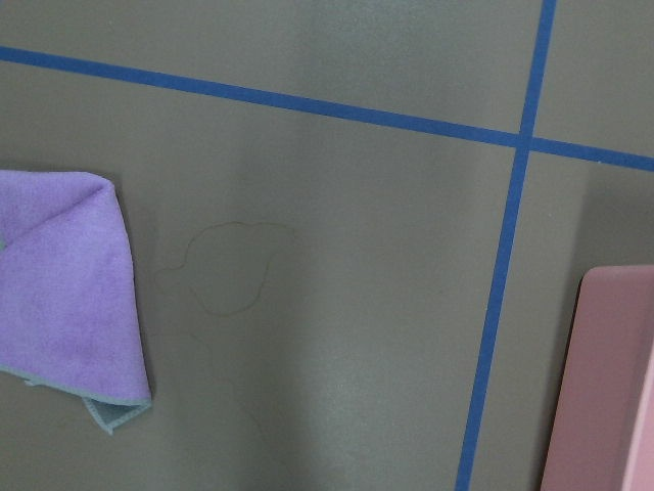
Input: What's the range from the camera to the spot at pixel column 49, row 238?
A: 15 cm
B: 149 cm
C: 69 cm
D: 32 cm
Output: D
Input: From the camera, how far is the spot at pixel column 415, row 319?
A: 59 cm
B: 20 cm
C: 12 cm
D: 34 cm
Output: D
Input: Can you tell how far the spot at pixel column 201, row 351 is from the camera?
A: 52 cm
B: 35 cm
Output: B
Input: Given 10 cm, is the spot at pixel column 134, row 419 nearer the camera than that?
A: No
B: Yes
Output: A
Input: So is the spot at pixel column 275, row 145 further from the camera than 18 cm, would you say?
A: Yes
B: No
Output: A
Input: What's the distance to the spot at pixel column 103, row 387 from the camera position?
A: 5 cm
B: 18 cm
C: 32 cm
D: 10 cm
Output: C
